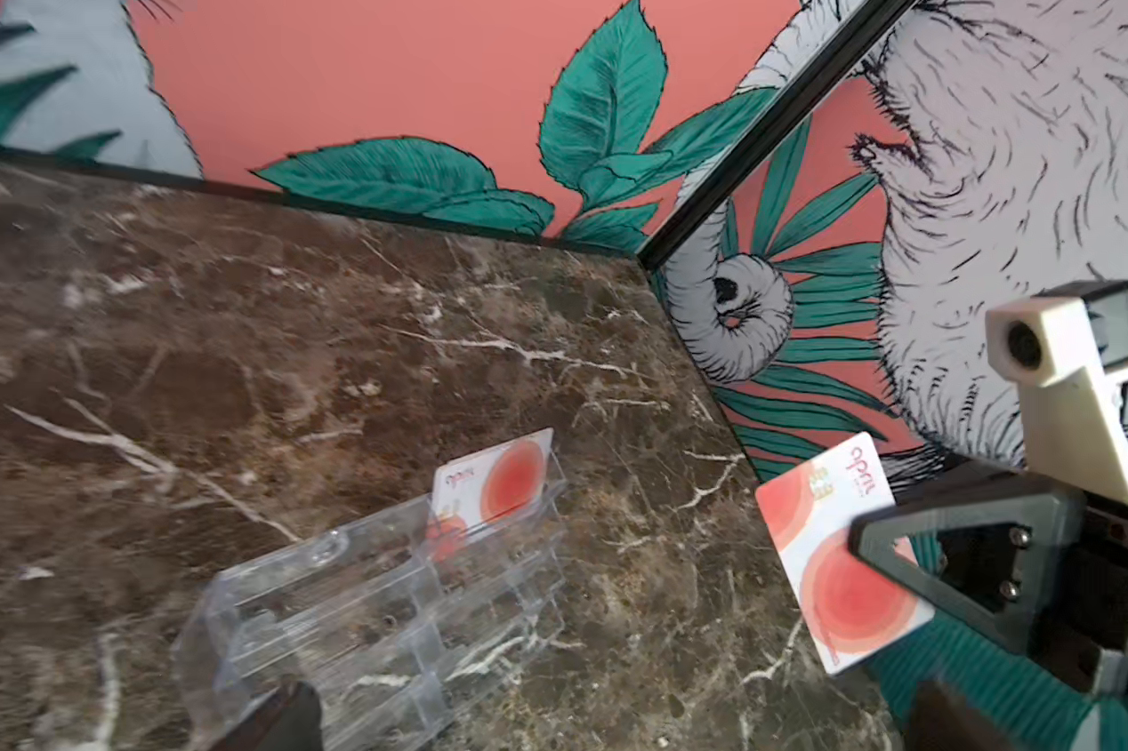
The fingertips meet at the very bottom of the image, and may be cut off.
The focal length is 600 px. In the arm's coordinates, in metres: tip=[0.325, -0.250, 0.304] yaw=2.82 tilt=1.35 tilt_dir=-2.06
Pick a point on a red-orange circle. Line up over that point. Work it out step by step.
Red-orange circle: at (823, 585)
Where the gripper would land: below the image
Gap right in the image: about 0.151 m
Gap up in the image: about 0.093 m
Image right, in the arm's axes = (cos(yaw), sin(yaw)) = (cos(2.82), sin(2.82)) = (-0.949, 0.316)
Image up, in the arm's axes = (-sin(yaw), cos(yaw)) = (-0.316, -0.949)
Move = gap right * image right + gap up * image up = 0.151 * (-0.949, 0.316) + 0.093 * (-0.316, -0.949) = (-0.173, -0.041) m
Goal = tip + move = (0.325, -0.250) + (-0.173, -0.041) = (0.152, -0.291) m
Distance to move = sqrt((-0.173)^2 + (-0.041)^2) = 0.178 m
Already lined up (within 0.02 m)? 0.178 >= 0.02, so no
